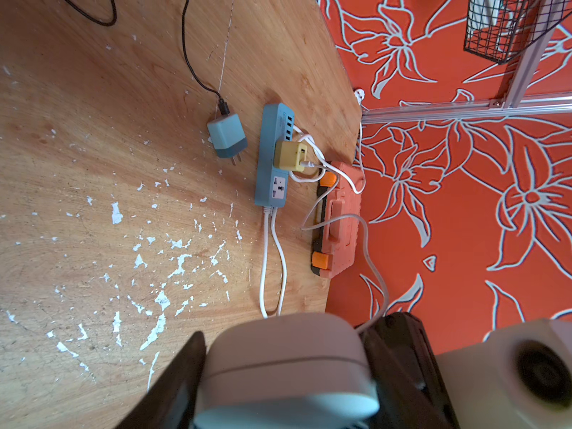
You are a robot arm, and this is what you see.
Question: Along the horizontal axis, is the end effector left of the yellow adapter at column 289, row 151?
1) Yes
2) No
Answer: 1)

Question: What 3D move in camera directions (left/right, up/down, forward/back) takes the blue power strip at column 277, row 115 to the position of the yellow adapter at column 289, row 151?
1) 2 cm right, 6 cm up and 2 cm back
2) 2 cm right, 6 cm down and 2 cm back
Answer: 2)

